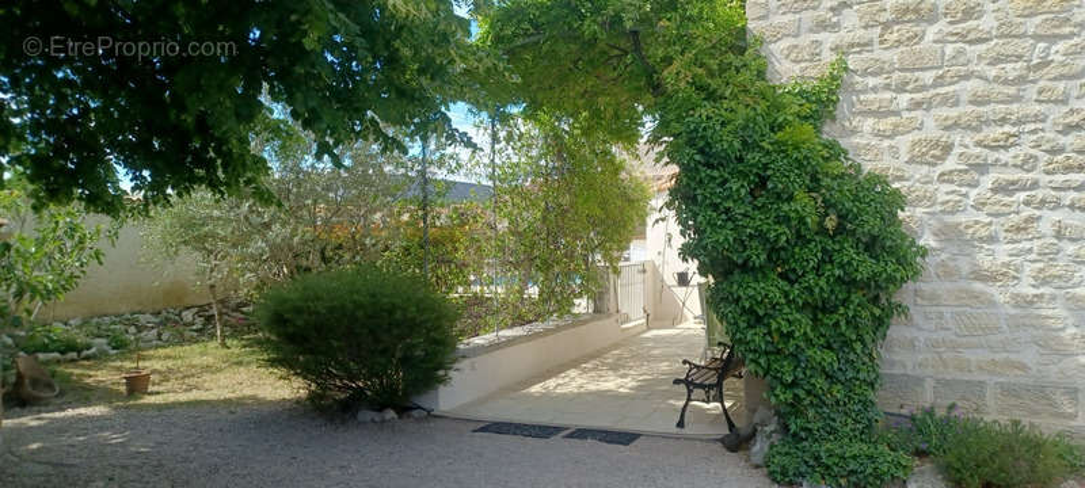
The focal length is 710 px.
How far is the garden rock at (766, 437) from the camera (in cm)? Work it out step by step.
Edges: (770, 408), (757, 467)
Physical span ≈ 38.9 cm
Span in the image = √((770 − 757)² + (467 − 408)²) = 60 px
Depth = focal length × physical span ÷ span in the image = 710 × 38.9 ÷ 60 = 460.3 cm
